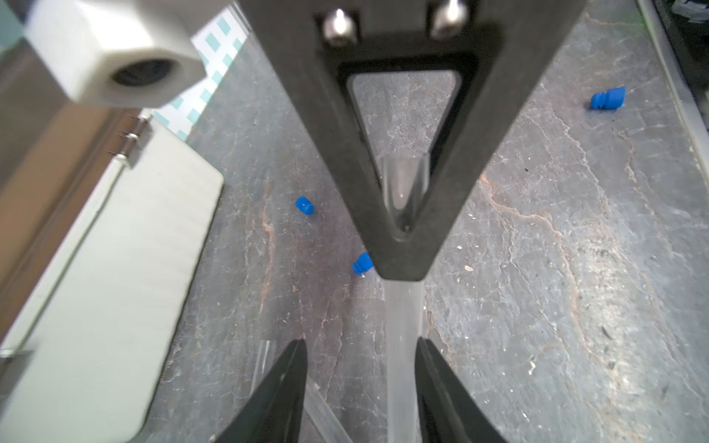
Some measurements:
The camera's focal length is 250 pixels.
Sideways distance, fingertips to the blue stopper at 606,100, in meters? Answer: right by 0.231 m
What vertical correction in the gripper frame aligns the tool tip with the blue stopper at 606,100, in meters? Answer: up by 0.073 m
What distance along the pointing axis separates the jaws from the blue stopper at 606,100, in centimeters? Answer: approx. 18.8 cm
